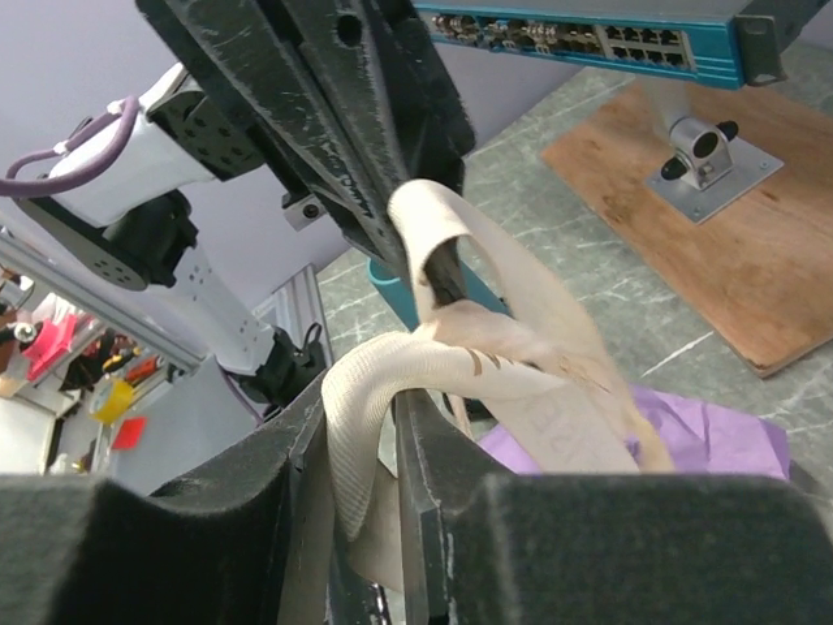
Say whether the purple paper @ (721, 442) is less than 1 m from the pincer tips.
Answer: yep
